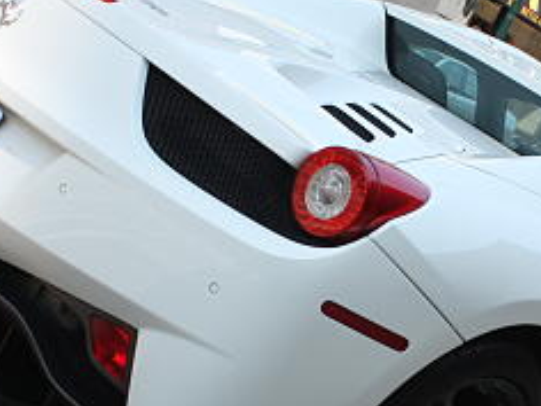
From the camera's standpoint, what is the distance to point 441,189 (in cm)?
326

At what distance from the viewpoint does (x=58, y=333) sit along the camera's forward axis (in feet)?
11.0

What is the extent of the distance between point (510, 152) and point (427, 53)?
0.78 metres

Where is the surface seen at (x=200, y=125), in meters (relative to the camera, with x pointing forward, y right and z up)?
(3.26, -0.15, 0.16)

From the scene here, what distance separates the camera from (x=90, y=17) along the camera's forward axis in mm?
3493

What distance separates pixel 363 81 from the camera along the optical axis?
12.9ft

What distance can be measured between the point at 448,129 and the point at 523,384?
722 millimetres

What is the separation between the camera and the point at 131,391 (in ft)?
10.5

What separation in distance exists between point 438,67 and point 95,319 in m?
1.68

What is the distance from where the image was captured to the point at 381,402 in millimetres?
3206

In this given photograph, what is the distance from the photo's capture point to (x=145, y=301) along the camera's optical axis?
125 inches

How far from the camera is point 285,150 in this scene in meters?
3.15

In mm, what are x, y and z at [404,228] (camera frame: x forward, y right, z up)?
(3128, 276, -52)

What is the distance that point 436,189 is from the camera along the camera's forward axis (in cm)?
325

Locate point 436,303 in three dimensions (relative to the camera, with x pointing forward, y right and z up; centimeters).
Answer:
(318, 35, -21)

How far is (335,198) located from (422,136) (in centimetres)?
55
